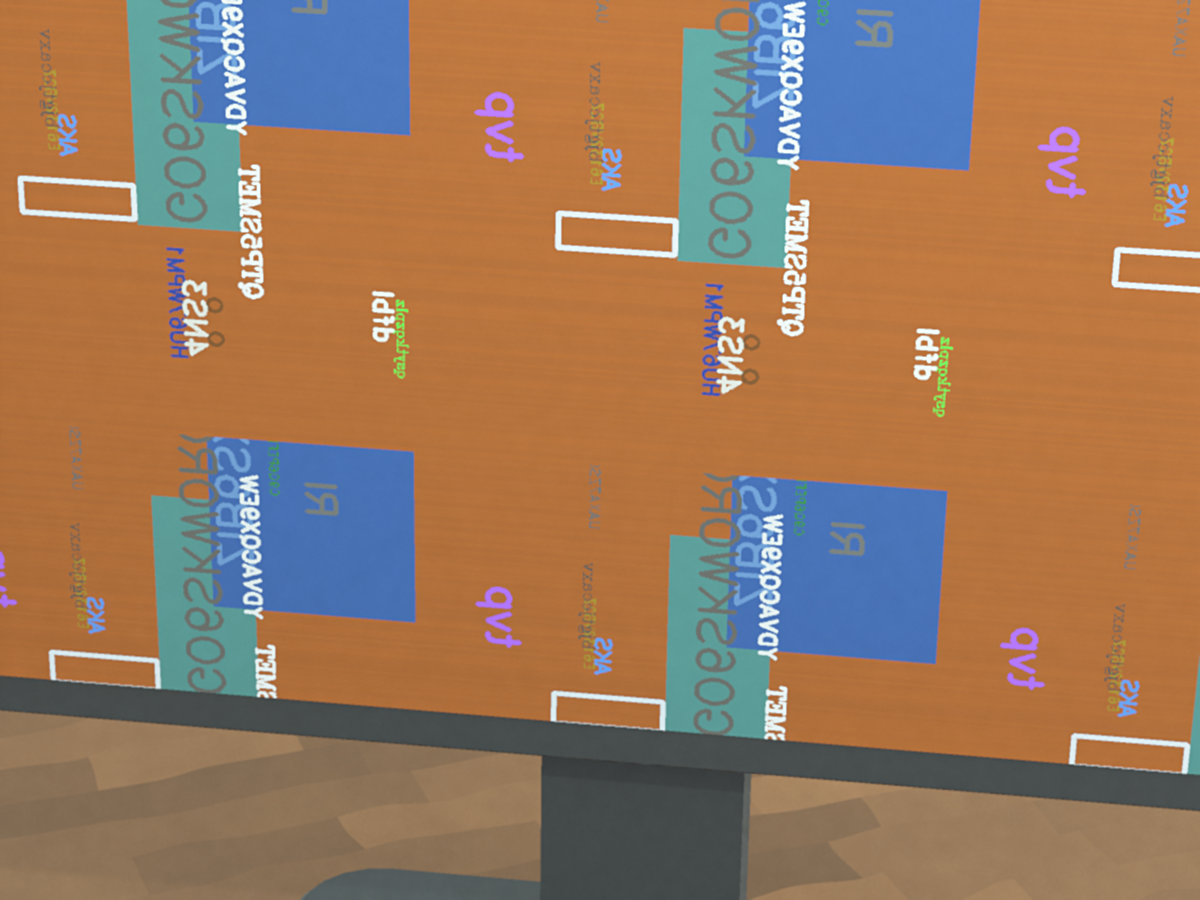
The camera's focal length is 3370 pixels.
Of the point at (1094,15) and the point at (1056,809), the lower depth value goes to the point at (1094,15).
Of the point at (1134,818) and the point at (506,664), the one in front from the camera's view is the point at (506,664).
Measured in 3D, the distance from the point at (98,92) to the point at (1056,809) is 419 millimetres.
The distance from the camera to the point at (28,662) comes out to 904 millimetres.
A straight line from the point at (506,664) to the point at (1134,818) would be 278 millimetres long.
